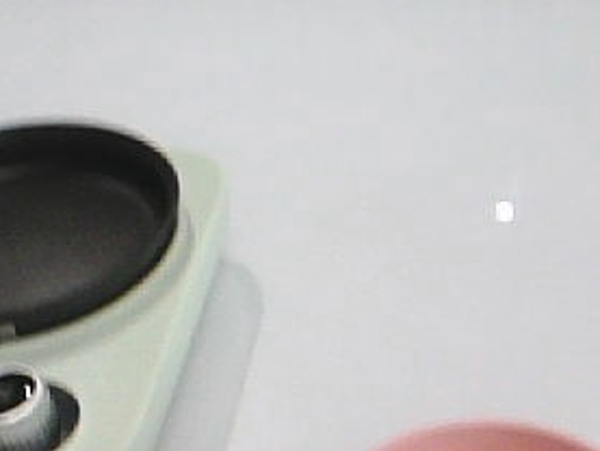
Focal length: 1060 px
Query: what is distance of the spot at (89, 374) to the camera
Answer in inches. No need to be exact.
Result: 18
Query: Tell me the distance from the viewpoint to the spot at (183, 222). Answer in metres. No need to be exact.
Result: 0.54
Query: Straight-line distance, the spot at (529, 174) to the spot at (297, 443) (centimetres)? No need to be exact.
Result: 25
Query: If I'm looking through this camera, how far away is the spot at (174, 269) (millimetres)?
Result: 511
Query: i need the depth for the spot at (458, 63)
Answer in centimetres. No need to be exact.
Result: 78
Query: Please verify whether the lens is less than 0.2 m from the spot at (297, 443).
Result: no
